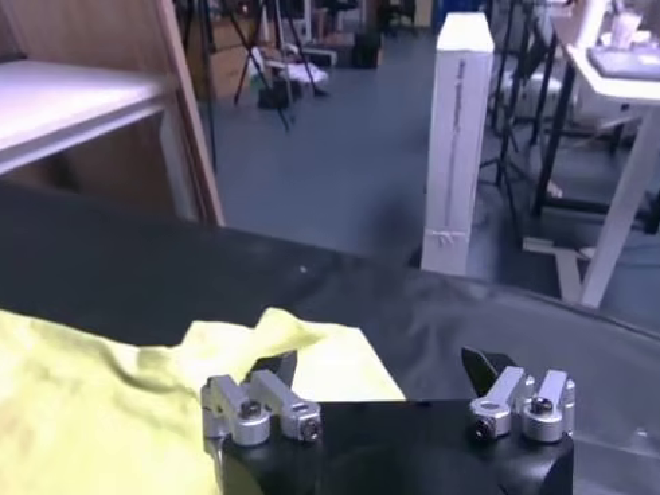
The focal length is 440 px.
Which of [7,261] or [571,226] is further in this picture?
[571,226]

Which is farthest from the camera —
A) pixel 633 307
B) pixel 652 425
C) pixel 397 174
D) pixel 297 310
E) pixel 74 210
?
pixel 397 174

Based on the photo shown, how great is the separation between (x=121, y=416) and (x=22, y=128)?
0.70m

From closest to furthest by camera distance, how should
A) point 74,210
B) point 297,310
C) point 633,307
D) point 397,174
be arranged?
point 297,310, point 74,210, point 633,307, point 397,174

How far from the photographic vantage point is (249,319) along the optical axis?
1.087ft

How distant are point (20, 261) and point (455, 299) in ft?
1.23

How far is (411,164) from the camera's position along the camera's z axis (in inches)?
95.05

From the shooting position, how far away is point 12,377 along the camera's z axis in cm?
29.3

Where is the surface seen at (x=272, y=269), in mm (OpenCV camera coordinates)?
(-48, 19, 380)

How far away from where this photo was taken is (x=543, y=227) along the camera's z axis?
179.9 centimetres

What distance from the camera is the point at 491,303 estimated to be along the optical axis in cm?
33.4

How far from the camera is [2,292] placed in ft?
1.21

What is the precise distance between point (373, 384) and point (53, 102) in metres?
0.85

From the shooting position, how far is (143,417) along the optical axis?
0.26m

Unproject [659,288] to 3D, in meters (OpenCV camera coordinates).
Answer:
(1.160, 0.144, 1.468)

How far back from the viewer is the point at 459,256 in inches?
43.62

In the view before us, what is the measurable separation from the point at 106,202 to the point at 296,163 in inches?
79.85

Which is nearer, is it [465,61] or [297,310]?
[297,310]

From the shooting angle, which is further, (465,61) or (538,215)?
(538,215)

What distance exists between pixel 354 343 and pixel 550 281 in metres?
1.42

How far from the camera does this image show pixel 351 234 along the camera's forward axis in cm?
185.7

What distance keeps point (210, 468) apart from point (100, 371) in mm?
109

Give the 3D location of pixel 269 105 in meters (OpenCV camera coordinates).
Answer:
(-0.437, -1.038, 3.300)
